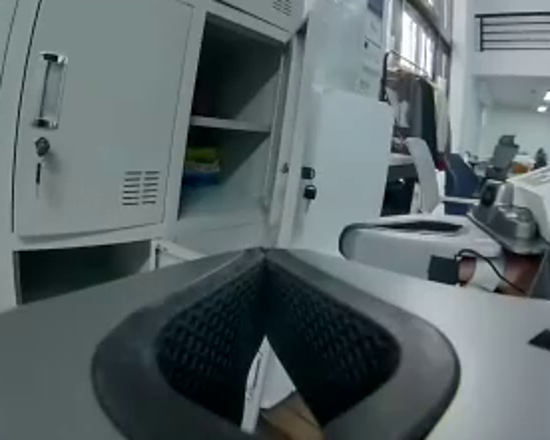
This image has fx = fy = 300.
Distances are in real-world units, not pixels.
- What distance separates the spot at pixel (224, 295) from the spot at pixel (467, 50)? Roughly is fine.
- approx 6320 mm
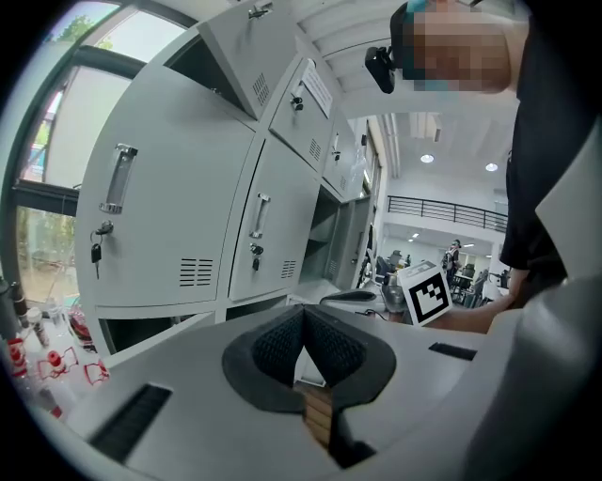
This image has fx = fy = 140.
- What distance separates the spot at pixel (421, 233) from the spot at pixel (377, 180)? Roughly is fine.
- approx 2983 mm
